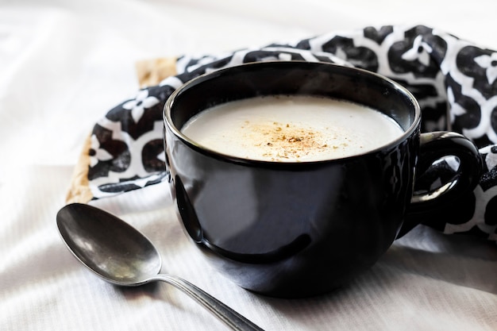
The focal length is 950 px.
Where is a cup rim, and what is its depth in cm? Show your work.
Location: (287, 163)
Edge pixels: (163, 117), (420, 115)
Span in pixels = sqrt((420 - 163)**2 + (117 - 115)**2) = 257 px
True span ~ 10.9 cm
Depth = focal length * true span / span in pixels = 950 * 10.9 / 257 = 40.3 cm
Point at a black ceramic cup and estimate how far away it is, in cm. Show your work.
Location: (304, 197)
Edge pixels: (173, 192), (478, 171)
Span in pixels = sqrt((478 - 173)**2 + (192 - 171)**2) = 306 px
True span ~ 12.9 cm
Depth = focal length * true span / span in pixels = 950 * 12.9 / 306 = 40.0 cm
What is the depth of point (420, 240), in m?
0.475
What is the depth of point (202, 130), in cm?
45.3
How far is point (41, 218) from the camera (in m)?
0.503
